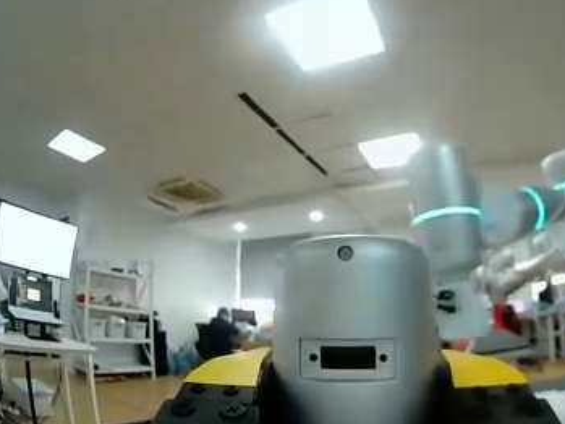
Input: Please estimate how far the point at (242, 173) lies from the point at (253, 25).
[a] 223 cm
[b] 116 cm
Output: a
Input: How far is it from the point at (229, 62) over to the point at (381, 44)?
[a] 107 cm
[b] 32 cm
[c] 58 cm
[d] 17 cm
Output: a
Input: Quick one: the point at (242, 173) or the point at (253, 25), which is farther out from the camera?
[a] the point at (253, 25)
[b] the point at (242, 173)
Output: b
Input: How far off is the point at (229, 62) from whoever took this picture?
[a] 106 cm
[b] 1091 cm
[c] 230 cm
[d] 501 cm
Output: c
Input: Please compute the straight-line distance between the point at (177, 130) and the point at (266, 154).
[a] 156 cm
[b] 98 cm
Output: b
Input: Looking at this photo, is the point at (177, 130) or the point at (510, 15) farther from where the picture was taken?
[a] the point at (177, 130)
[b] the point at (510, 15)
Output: a
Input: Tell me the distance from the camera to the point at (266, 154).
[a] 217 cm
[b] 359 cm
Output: b
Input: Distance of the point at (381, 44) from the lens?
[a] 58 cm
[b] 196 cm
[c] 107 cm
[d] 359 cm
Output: b
